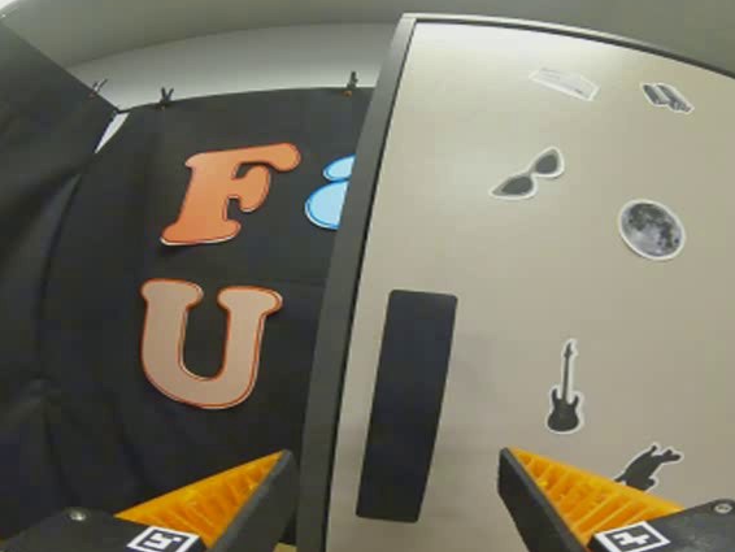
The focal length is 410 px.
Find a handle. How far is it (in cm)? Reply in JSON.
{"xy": [407, 405], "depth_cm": 18.4}
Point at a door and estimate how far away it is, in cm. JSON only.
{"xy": [601, 339], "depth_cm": 20.4}
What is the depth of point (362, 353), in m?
0.216
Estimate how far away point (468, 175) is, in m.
0.241
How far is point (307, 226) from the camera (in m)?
0.824
